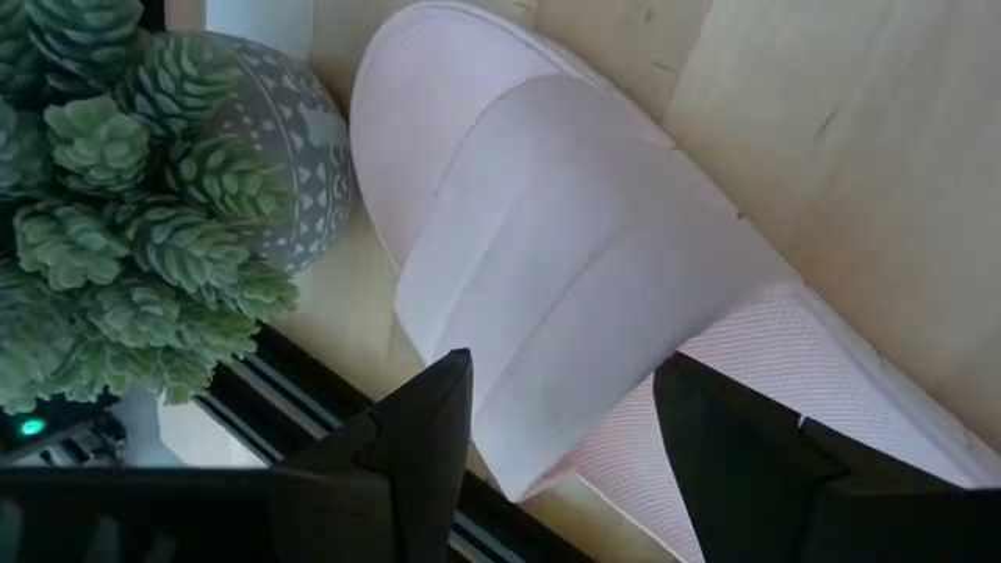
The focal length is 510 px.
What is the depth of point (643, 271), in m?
0.108
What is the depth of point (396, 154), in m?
0.165
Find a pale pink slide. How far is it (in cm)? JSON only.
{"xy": [585, 265], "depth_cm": 11.5}
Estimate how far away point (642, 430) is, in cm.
14.8
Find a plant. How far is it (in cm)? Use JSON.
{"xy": [141, 291], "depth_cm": 12.9}
